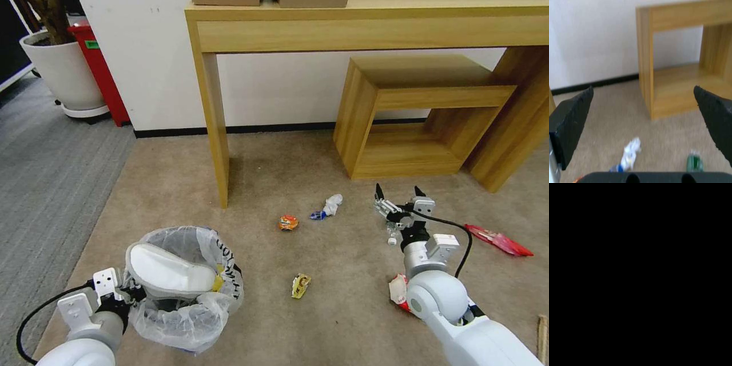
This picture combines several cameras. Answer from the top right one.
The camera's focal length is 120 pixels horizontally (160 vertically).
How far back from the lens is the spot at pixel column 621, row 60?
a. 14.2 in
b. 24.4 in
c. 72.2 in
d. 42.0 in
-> d. 42.0 in
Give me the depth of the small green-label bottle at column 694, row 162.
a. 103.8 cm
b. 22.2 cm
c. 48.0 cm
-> c. 48.0 cm
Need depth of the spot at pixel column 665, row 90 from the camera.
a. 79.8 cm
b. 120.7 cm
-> a. 79.8 cm
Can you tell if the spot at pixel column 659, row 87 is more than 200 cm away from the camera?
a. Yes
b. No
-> b. No
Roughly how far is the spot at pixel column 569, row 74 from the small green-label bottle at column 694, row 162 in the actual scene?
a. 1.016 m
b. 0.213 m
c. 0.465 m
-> a. 1.016 m
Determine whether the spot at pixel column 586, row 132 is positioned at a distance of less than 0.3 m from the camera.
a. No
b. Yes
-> a. No
